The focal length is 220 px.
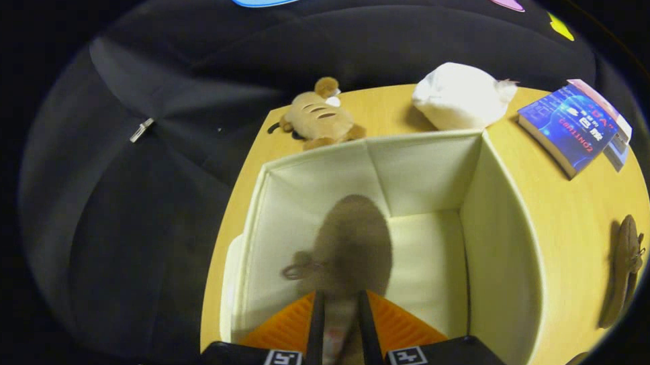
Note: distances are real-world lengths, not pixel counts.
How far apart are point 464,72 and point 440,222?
0.27 m

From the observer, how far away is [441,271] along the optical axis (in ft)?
0.69

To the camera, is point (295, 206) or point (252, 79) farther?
point (252, 79)

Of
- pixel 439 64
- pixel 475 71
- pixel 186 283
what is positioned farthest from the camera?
pixel 186 283

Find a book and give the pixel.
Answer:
(570, 127)

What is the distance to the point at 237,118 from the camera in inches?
27.43

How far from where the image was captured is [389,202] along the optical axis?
0.23 metres

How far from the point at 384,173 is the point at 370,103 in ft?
1.11

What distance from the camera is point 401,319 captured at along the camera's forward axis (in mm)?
89

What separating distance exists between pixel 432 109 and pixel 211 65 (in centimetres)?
60.9

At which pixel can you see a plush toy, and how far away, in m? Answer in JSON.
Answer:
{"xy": [319, 118], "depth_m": 0.388}

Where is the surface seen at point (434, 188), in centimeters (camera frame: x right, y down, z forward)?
(11.2, 0.5, 20.8)

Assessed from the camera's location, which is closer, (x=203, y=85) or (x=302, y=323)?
(x=302, y=323)

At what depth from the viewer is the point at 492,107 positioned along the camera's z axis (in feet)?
0.81

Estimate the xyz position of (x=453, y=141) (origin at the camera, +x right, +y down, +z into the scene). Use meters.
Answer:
(0.099, -0.039, 0.149)

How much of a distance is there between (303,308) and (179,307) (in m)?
0.80

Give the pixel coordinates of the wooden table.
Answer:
[577,224]

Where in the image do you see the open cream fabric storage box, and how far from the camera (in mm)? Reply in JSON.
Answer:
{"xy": [502, 224], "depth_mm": 116}

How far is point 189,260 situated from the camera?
64.4 centimetres

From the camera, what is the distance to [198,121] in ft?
2.23

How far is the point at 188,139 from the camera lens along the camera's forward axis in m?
0.67
